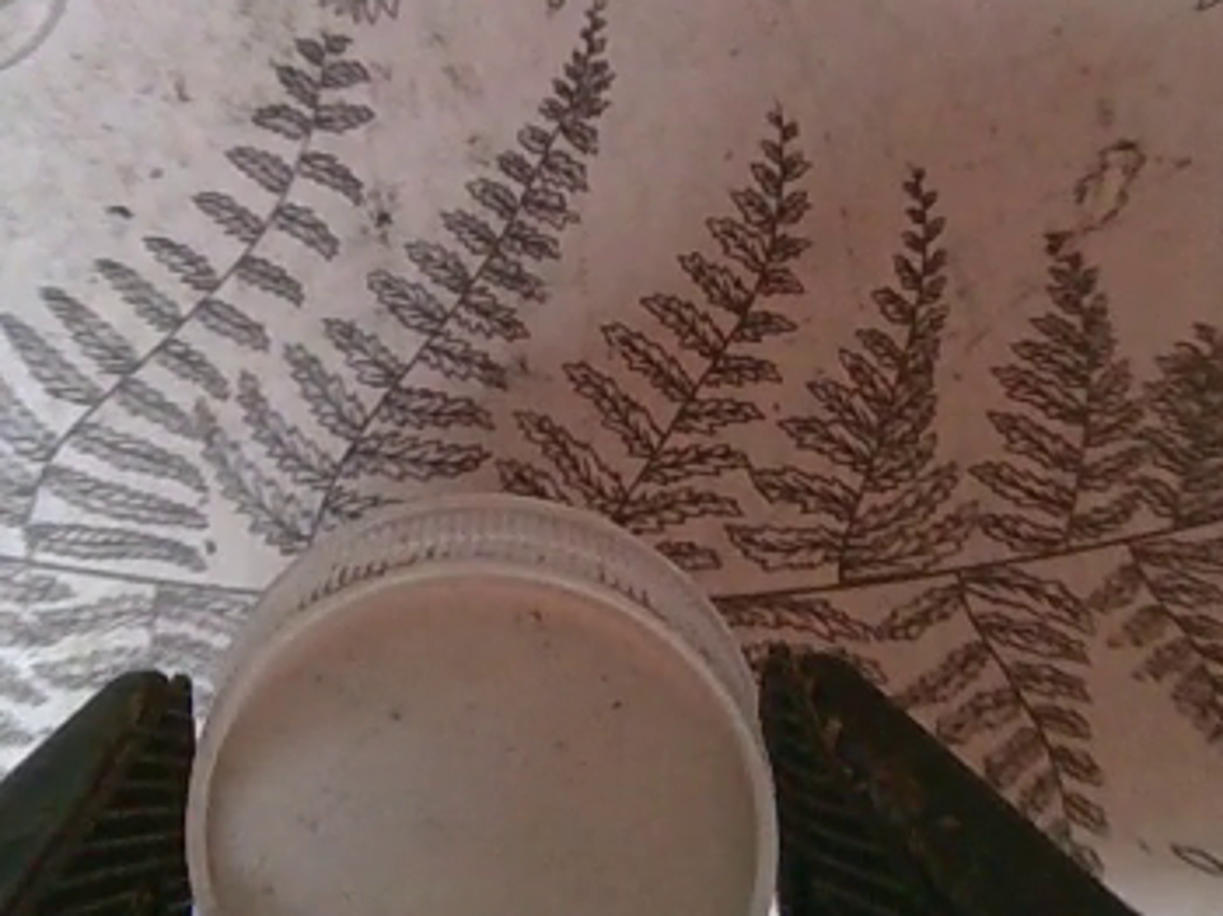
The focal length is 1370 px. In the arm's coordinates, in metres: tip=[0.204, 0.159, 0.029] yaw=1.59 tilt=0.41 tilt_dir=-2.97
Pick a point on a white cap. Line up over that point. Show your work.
White cap: pixel (483, 798)
Where the gripper would land: (481, 730)
Error right in the picture ~ 0.001 m
Error up in the picture ~ 0.000 m
Picture right, in the arm's axes = (cos(yaw), sin(yaw)) = (cos(1.59), sin(1.59)) = (-0.019, 1.000)
Picture up, in the arm's axes = (-sin(yaw), cos(yaw)) = (-1.000, -0.019)
Move = error right * picture right + error up * picture up = 0.001 * (-0.019, 1.000) + 0.000 * (-1.000, -0.019) = (0.000, 0.001) m
New position = tip + move = (0.204, 0.159) + (0.000, 0.001) = (0.204, 0.160) m
Distance to move = sqrt(0.000**2 + 0.001**2) = 0.001 m
Lined up before moving (within 0.02 m)? 0.001 < 0.02, so yes
